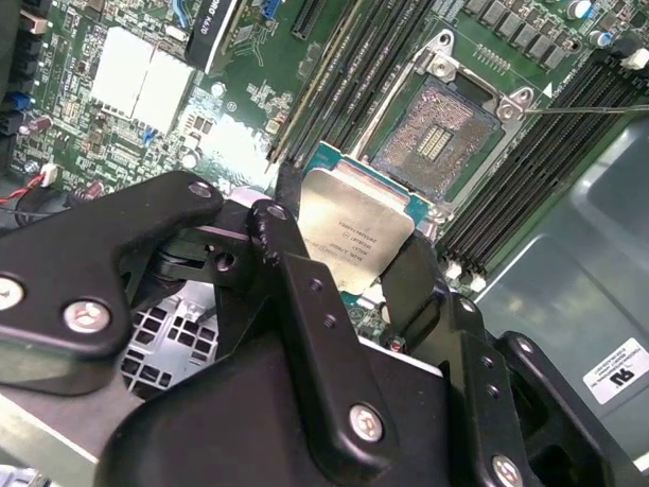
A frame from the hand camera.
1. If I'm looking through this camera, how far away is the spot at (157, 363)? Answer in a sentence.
The spot at (157, 363) sits 11.0 in from the camera.
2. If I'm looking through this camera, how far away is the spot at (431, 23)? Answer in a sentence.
The spot at (431, 23) sits 8.5 in from the camera.
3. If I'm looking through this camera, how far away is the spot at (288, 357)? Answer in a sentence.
The spot at (288, 357) sits 2.9 in from the camera.
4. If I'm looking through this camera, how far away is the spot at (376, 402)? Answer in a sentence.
The spot at (376, 402) sits 2.6 in from the camera.
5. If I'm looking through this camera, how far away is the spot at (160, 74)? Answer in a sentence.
The spot at (160, 74) sits 8.7 in from the camera.
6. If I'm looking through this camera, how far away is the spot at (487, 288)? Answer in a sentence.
The spot at (487, 288) sits 11.5 in from the camera.
